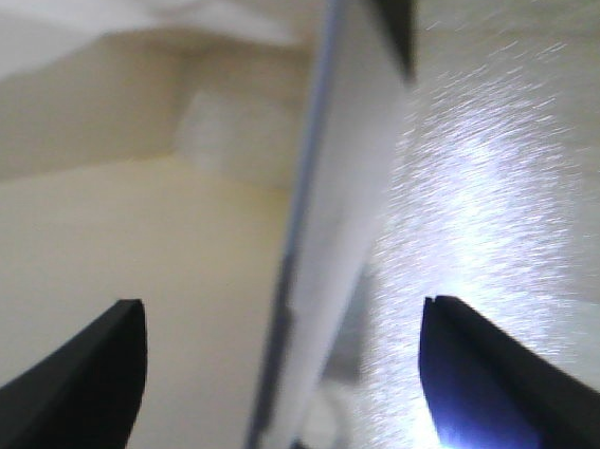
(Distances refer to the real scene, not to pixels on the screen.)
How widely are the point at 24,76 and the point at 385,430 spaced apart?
53.4cm

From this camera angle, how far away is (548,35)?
542 mm

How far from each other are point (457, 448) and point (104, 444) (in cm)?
6.7

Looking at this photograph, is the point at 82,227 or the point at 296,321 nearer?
the point at 296,321

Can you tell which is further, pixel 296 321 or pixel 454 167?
pixel 454 167

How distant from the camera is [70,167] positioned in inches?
17.59

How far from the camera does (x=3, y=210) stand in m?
0.369

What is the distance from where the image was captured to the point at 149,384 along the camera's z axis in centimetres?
25.8

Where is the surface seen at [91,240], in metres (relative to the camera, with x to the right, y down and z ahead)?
(-0.151, 0.011, 0.377)

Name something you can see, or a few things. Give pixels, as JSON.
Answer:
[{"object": "thin bin wall", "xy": [317, 224]}]

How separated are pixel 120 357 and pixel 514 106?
0.525 metres

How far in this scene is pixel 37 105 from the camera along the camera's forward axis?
1.316 feet

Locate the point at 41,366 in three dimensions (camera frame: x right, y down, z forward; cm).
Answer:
(-4.2, 2.3, 8.6)

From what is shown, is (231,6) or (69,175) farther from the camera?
(69,175)

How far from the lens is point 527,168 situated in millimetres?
548

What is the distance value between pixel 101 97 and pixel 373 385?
436 mm

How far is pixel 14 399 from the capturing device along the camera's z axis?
0.075 meters

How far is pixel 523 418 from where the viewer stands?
80mm
